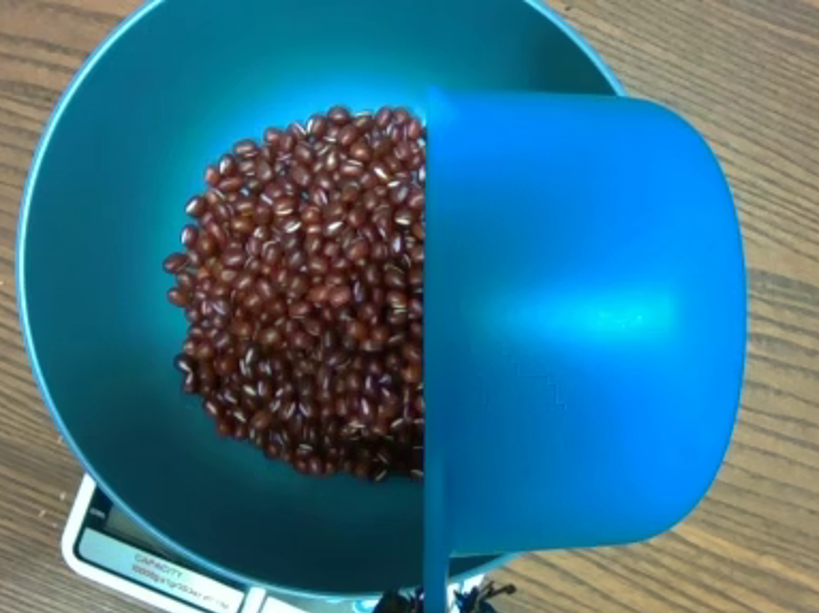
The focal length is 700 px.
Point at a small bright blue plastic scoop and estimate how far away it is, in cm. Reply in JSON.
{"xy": [578, 321], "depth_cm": 9.2}
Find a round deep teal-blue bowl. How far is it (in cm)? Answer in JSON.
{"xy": [75, 255], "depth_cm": 18.7}
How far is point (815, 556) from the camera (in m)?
0.294
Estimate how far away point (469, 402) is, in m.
0.092
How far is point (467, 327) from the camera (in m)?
0.091
